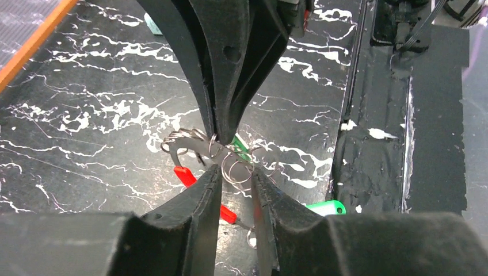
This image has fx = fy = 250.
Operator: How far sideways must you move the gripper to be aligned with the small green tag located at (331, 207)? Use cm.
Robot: Right: 9.3 cm
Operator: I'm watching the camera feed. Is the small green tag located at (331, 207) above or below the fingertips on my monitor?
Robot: Below
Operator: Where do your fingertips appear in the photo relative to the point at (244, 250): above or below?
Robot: Above
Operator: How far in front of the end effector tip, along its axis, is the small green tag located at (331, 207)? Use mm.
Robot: 24 mm
